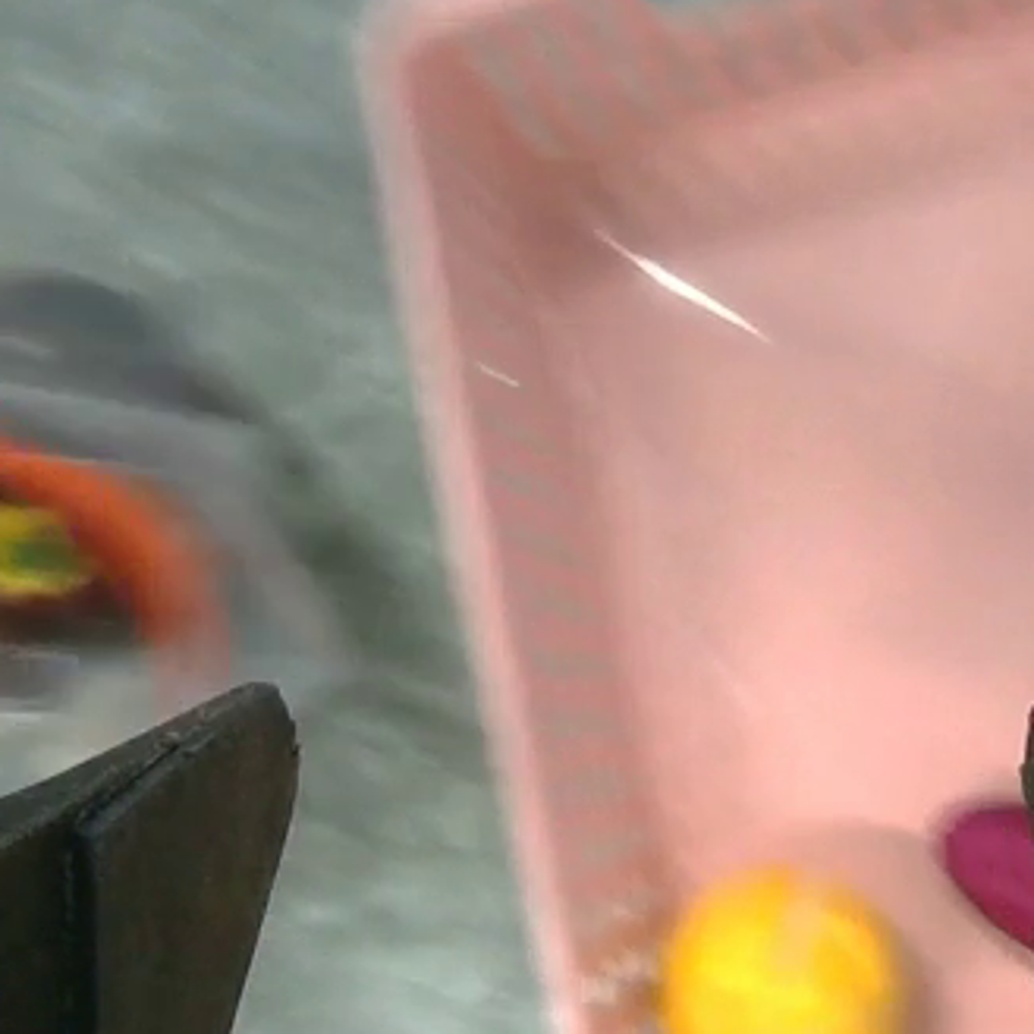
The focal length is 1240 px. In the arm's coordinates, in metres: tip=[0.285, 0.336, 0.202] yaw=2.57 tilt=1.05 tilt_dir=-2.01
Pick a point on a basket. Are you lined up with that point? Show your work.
Basket: pixel (938, 309)
Spot straight below the gripper: (852, 732)
Offset right in the picture ≈ 0.025 m
Offset up in the picture ≈ 0.115 m
Picture right, in the arm's axes = (cos(yaw), sin(yaw)) = (cos(2.57), sin(2.57)) = (-0.841, 0.541)
Picture up, in the arm's axes = (-sin(yaw), cos(yaw)) = (-0.541, -0.841)
Move = offset right × picture right + offset up × picture up = 0.025 × (-0.841, 0.541) + 0.115 × (-0.541, -0.841) = (-0.083, -0.083) m
Goal = tip + move = (0.285, 0.336) + (-0.083, -0.083) = (0.202, 0.253) m
Distance to move = √((-0.083)² + (-0.083)²) = 0.117 m
Lined up (within 0.02 m)? 0.117 ≥ 0.02, so no
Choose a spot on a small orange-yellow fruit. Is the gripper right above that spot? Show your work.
Small orange-yellow fruit: pixel (784, 969)
Spot straight below the gripper: (852, 732)
Offset right in the picture ≈ -0.009 m
Offset up in the picture ≈ -0.054 m
Picture right, in the arm's axes = (cos(yaw), sin(yaw)) = (cos(2.57), sin(2.57)) = (-0.841, 0.541)
Picture up, in the arm's axes = (-sin(yaw), cos(yaw)) = (-0.541, -0.841)
Move = offset right × picture right + offset up × picture up = -0.009 × (-0.841, 0.541) + (-0.054) × (-0.541, -0.841) = (0.037, 0.041) m
Goal = tip + move = (0.285, 0.336) + (0.037, 0.041) = (0.322, 0.377) m
Distance to move = √(0.037² + 0.041²) = 0.055 m
Lined up (within 0.02 m)? 0.055 ≥ 0.02, so no
